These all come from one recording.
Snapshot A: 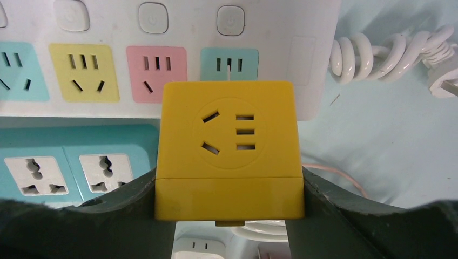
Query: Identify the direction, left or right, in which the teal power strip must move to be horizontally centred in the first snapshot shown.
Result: Right
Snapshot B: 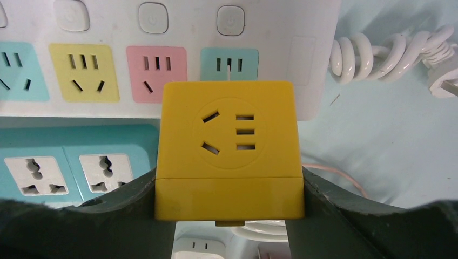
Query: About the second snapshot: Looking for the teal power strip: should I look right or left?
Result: Left
